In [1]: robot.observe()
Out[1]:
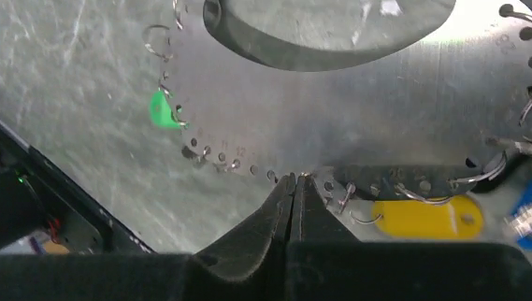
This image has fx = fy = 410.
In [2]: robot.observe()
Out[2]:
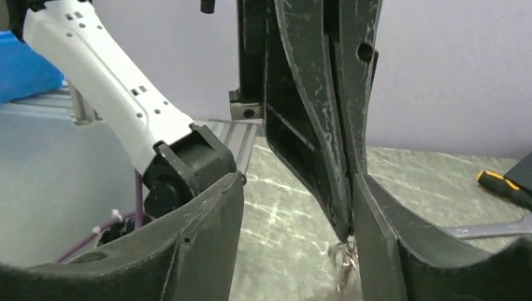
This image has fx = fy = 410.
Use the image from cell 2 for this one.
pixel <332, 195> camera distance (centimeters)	17.4
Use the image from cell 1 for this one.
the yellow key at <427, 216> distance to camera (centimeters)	16.7
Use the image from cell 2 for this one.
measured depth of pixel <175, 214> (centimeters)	10.7
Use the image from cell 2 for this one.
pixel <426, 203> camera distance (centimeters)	58.3
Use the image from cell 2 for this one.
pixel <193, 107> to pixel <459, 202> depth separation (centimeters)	15.4
